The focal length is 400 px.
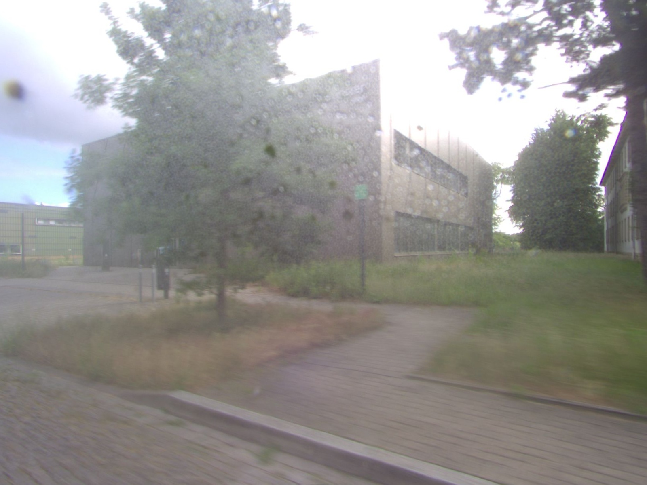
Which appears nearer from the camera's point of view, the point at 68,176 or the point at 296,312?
the point at 68,176

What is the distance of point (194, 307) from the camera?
9.30 metres

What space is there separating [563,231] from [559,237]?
133 cm

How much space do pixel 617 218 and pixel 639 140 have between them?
44697 millimetres

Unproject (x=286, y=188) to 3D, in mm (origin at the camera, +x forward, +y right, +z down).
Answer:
(5521, -518, -716)

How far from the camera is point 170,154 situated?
5.97 m

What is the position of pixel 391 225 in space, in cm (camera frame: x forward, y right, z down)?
(1975, 336, -81)

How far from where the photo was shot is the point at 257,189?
18.9 feet

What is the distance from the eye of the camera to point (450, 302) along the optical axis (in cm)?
992

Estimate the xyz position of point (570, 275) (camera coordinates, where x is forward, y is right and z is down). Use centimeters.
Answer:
(1579, 969, 124)

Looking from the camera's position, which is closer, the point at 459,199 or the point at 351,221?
the point at 351,221

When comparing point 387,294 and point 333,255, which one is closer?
point 387,294

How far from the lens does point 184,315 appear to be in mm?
7410

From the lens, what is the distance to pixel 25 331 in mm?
6364

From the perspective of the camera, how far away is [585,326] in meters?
5.37

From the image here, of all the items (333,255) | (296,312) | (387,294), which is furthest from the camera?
(333,255)

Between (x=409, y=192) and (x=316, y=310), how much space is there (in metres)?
14.9

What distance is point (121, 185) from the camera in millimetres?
6905

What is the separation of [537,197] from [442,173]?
23673mm

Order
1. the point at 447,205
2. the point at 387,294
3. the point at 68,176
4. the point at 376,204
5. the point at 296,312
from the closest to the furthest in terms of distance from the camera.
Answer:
the point at 68,176 → the point at 296,312 → the point at 387,294 → the point at 376,204 → the point at 447,205

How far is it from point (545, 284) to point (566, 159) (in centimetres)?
3591

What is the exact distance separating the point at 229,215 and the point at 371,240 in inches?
547

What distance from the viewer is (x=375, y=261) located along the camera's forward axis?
56.8 feet
